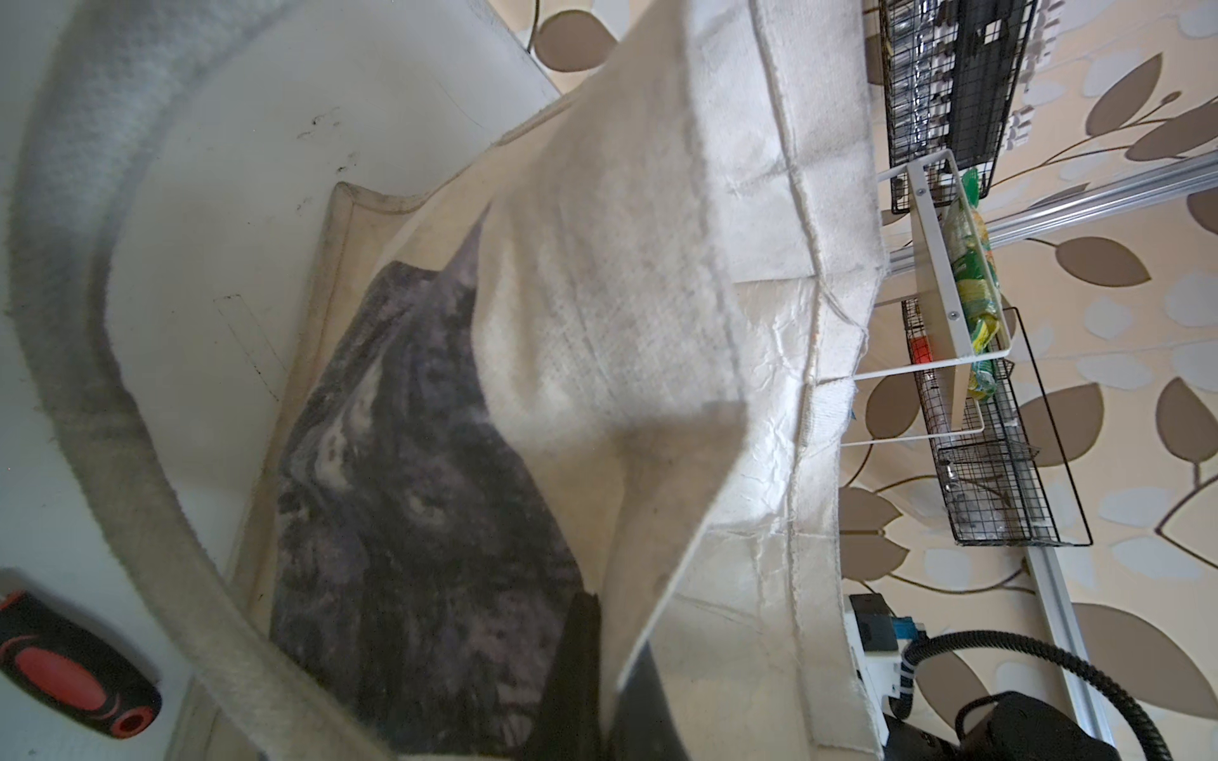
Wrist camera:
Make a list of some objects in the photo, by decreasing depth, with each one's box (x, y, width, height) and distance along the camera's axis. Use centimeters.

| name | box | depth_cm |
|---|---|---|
| black wire basket | [902, 299, 191, 247] | 62.9 |
| green yellow package | [941, 169, 60, 232] | 39.8 |
| black wire basket | [879, 0, 157, 213] | 36.2 |

